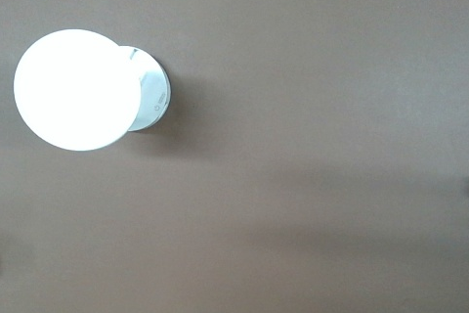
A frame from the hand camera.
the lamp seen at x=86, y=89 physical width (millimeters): 112
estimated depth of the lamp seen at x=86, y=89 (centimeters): 36
